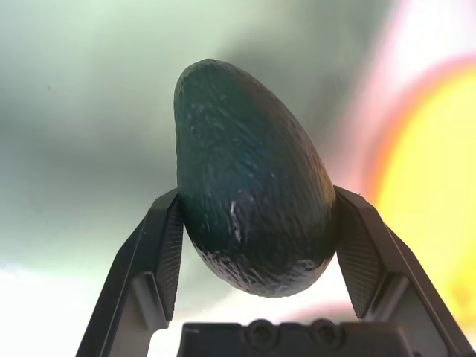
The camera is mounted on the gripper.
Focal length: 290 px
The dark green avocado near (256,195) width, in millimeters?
A grasp on the dark green avocado near (256,195) requires a jaw opening of about 60 mm.
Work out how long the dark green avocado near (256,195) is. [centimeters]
The longest measurement of the dark green avocado near (256,195) is around 8.9 cm.
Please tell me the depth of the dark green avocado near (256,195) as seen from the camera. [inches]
The estimated depth of the dark green avocado near (256,195) from the camera is 4.0 in.
